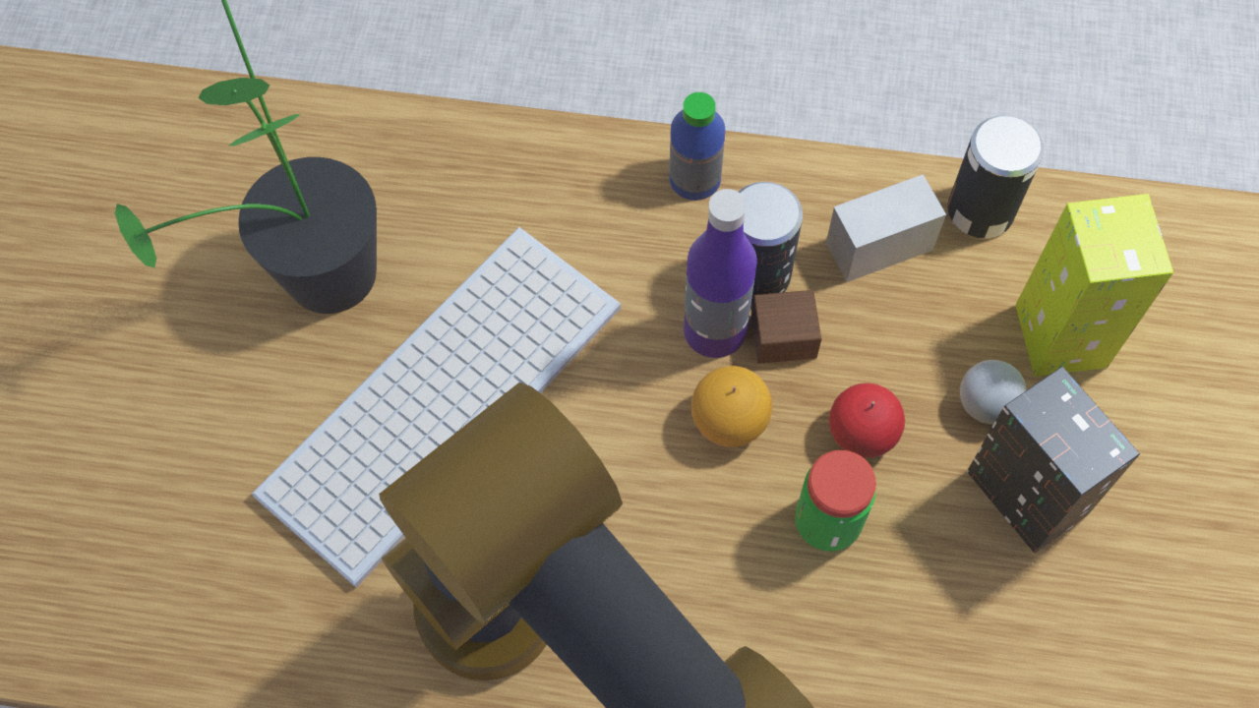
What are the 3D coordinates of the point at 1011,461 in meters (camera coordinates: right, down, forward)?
(0.321, 0.091, 1.239)

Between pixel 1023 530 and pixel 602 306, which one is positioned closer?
pixel 1023 530

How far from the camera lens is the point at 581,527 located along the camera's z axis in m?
0.804

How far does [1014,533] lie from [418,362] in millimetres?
563

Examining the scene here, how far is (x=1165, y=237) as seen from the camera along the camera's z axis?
143.3 centimetres

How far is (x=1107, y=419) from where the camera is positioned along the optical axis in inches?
46.71

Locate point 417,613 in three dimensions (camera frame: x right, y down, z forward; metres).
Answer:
(-0.180, 0.220, 1.249)

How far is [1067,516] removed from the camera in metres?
1.222

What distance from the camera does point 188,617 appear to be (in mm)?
1285

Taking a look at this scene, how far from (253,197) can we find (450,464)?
63.0 centimetres

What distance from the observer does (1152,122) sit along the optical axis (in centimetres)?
228.7

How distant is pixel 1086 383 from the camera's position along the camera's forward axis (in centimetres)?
136.9

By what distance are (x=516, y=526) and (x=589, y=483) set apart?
4.7 centimetres

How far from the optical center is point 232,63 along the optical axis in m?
2.351

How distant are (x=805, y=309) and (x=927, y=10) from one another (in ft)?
3.908

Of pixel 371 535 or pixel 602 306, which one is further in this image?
pixel 602 306

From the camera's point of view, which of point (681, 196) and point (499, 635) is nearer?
point (499, 635)
